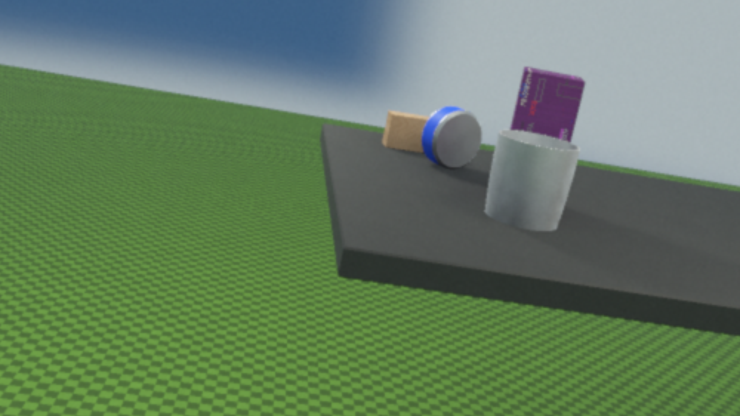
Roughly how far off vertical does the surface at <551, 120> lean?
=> ~0°
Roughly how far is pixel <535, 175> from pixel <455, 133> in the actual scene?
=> ~24.9 centimetres
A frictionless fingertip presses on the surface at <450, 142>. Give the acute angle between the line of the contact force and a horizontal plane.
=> ~0°
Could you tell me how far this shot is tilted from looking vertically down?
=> ~75°
